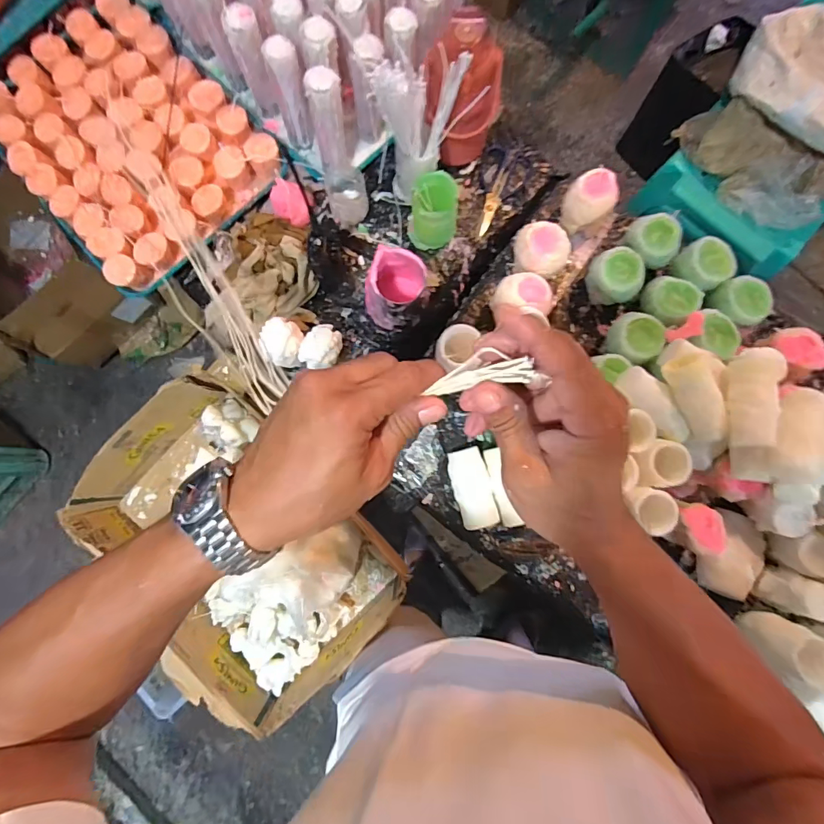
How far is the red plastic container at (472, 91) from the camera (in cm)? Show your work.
Opposite edges: (464, 6), (463, 167)
Physical span ≈ 24.2 cm
Span in the image = √((464 − 463)² + (167 − 6)²) = 161 px
Focal length ≈ 450 px
Distance = focal length × physical span ÷ span in the image = 450 × 24.2 ÷ 161 = 67.6 cm
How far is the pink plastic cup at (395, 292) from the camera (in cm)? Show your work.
Opposite edges: (393, 246), (393, 330)
Physical span ≈ 12.8 cm
Span in the image = 330 − 246 = 84 px
Distance = focal length × physical span ÷ span in the image = 450 × 12.8 ÷ 84 = 68.6 cm
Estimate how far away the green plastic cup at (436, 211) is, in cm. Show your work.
Opposite edges: (437, 170), (429, 251)
Physical span ≈ 12.7 cm
Span in the image = √((437 − 429)² + (251 − 170)²) = 81 px
Distance = focal length × physical span ÷ span in the image = 450 × 12.7 ÷ 81 = 70.6 cm
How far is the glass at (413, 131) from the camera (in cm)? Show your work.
Opposite edges: (453, 62), (407, 201)
Physical span ≈ 21.3 cm
Span in the image = √((453 − 407)² + (201 − 62)²) = 146 px
Distance = focal length × physical span ÷ span in the image = 450 × 21.3 ÷ 146 = 65.7 cm
